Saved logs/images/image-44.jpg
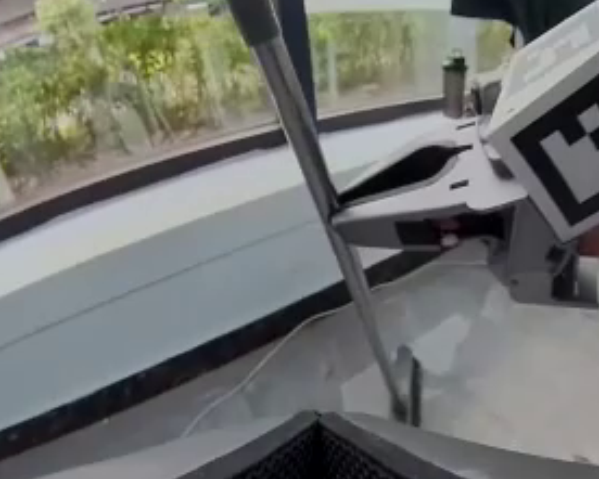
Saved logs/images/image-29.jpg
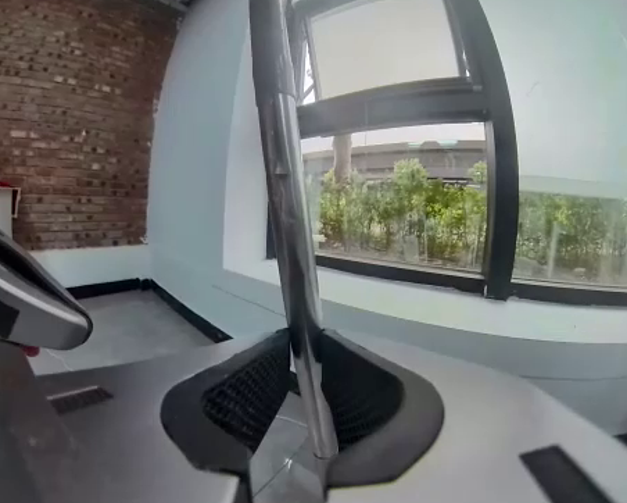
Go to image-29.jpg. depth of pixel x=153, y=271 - 1.308 m
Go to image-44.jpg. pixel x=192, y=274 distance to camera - 0.624 m
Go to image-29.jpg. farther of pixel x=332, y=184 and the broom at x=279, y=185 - Pixel x=332, y=184
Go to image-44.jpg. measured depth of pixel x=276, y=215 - 0.665 m
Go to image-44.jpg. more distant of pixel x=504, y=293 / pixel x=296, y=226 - Pixel x=504, y=293
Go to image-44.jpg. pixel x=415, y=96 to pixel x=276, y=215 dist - 0.808 m
